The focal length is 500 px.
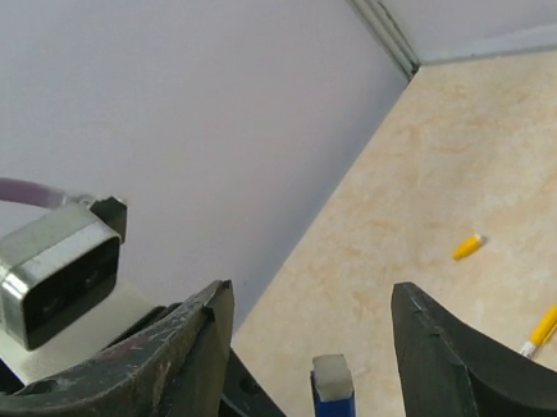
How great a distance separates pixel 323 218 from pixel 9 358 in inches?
25.53

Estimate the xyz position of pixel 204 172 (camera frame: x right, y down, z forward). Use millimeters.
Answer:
(-114, -56, 797)

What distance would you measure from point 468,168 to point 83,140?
52.0 centimetres

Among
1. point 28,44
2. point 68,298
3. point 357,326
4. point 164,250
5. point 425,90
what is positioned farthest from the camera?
point 425,90

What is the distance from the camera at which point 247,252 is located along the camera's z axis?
0.85 metres

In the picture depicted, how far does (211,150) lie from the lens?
2.621 feet

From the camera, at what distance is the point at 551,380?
0.07 m

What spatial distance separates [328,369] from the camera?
0.14 metres

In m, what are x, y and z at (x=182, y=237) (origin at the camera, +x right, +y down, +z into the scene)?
(-0.147, 0.045, 0.794)

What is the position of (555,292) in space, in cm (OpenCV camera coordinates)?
(26.4, 8.0, 45.3)

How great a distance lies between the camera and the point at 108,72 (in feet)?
2.35

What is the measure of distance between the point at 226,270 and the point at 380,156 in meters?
0.32

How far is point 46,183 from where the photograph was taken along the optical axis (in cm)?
69.9

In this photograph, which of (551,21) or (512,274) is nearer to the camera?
(512,274)

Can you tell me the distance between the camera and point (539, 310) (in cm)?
45.3

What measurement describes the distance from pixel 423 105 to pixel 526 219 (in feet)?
1.11

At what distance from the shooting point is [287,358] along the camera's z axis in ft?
2.18

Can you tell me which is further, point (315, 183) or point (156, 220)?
point (315, 183)

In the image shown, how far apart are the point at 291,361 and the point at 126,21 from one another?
515 mm

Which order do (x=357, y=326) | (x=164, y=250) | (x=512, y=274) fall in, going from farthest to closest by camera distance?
(x=164, y=250)
(x=357, y=326)
(x=512, y=274)

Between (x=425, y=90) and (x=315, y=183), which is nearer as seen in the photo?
(x=425, y=90)

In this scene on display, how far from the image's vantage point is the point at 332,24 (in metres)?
0.87

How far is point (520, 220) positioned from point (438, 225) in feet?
0.35
